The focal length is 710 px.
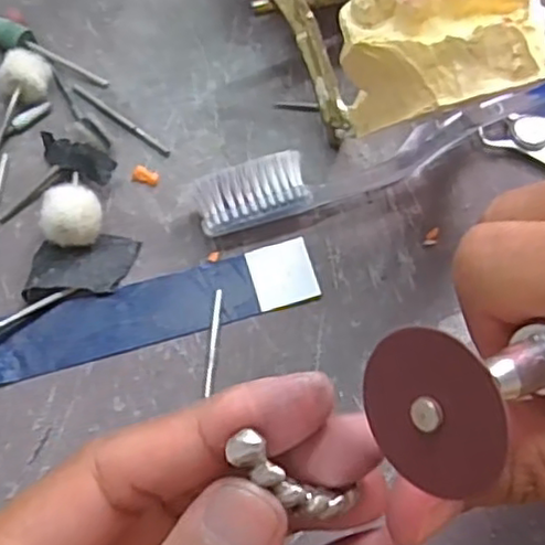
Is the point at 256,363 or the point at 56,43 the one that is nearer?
the point at 256,363

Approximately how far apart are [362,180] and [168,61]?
8.5 centimetres

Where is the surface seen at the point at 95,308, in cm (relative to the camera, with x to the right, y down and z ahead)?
(-5.4, 1.1, 21.9)

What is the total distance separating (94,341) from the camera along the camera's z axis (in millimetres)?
216

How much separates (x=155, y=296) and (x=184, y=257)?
0.63 inches

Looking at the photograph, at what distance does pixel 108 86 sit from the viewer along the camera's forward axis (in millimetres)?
257

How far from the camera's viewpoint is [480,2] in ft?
0.58

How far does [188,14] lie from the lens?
272 mm

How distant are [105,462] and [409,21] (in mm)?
125

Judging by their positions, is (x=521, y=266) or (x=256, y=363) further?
(x=256, y=363)

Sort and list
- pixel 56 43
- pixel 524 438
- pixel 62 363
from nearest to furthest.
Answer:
pixel 524 438 → pixel 62 363 → pixel 56 43

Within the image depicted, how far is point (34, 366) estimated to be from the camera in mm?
212

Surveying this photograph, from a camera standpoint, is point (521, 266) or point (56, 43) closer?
point (521, 266)

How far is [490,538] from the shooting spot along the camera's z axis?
190 mm

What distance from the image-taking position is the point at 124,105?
254 millimetres

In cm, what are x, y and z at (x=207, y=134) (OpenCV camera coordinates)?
(-2.2, -4.7, 24.9)

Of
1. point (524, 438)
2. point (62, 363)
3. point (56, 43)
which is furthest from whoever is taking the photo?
point (56, 43)

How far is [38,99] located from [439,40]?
0.474ft

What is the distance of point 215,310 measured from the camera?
217 mm

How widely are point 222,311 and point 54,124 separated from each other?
9.2cm

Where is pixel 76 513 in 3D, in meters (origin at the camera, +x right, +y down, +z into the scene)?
(-0.036, 0.044, 0.131)

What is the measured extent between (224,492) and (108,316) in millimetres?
105

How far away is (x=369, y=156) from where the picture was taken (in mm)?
245
